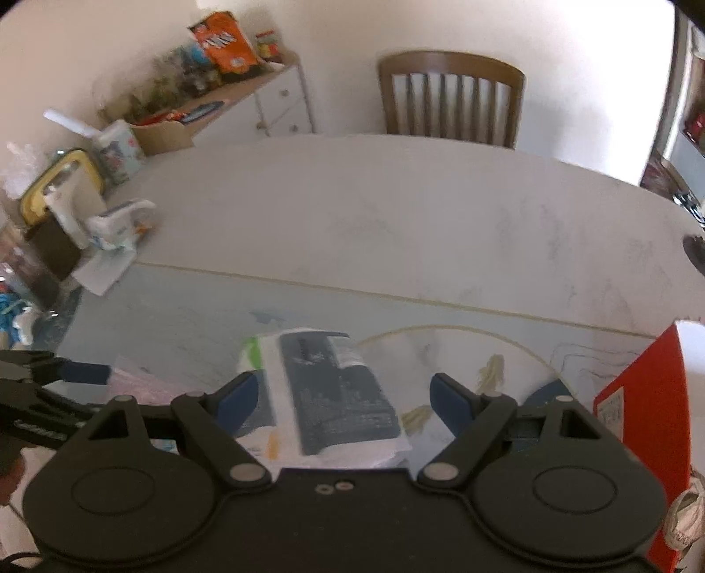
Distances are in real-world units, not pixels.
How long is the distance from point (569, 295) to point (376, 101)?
102.4 centimetres

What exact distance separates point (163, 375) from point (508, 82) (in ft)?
3.509

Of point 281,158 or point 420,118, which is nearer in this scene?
point 281,158

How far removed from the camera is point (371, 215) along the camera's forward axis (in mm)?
355

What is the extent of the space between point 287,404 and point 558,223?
34.0 centimetres

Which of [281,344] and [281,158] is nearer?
[281,344]

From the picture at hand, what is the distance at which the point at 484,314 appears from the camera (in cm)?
26.0

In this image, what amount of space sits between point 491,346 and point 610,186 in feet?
1.156

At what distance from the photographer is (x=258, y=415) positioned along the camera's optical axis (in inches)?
6.89

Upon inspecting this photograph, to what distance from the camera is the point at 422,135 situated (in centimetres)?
101.1

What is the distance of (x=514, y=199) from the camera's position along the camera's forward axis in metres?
0.343

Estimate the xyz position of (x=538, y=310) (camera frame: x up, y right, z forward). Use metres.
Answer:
(-0.008, 0.169, 0.253)

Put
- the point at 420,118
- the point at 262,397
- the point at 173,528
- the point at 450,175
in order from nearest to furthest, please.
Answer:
1. the point at 173,528
2. the point at 262,397
3. the point at 450,175
4. the point at 420,118

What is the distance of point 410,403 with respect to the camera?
0.226 m

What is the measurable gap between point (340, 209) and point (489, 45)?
0.881 meters

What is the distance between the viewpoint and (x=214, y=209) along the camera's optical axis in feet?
1.362

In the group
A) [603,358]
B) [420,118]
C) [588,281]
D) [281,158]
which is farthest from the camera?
[420,118]

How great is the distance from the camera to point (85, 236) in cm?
41.4

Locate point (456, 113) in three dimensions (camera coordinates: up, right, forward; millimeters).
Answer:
(623, 368, 918)

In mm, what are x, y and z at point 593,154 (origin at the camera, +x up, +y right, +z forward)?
(524, 883, 831)

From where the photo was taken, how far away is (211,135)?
648 millimetres

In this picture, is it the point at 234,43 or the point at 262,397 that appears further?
the point at 234,43

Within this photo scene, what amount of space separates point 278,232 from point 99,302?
264 millimetres
